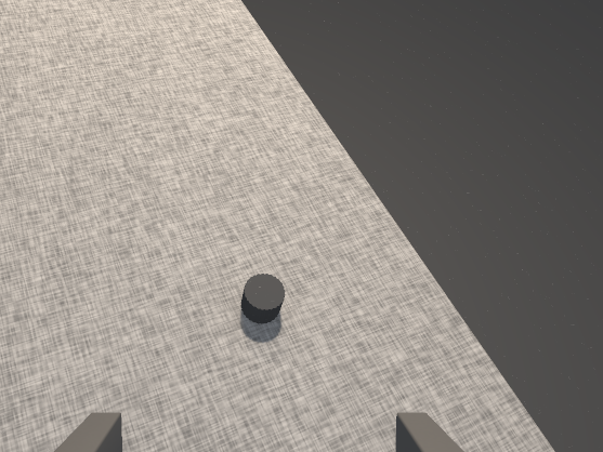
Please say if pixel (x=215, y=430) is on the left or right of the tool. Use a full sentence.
With respect to the fingers, pixel (x=215, y=430) is located on the left.
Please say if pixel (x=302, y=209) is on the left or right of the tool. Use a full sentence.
With respect to the fingers, pixel (x=302, y=209) is located on the right.
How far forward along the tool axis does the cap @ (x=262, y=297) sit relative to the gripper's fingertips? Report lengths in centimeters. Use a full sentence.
Ignoring sideways offset, the cap @ (x=262, y=297) is ahead of the fingertips along the gripper's pointing direction by 23.5 centimeters.
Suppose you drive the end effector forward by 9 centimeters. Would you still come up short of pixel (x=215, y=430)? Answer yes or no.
yes
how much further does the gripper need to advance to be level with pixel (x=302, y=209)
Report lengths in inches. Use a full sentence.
Measured along the approach axis, the fingertips are short of pixel (x=302, y=209) by 12.6 inches.
